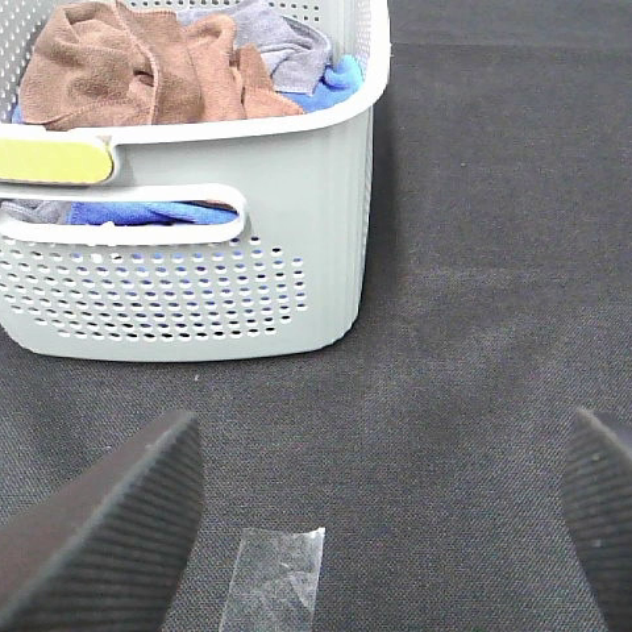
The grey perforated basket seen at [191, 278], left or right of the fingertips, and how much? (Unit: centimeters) Left: 10.1 cm
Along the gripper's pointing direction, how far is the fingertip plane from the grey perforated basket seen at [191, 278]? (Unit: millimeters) About 232 mm
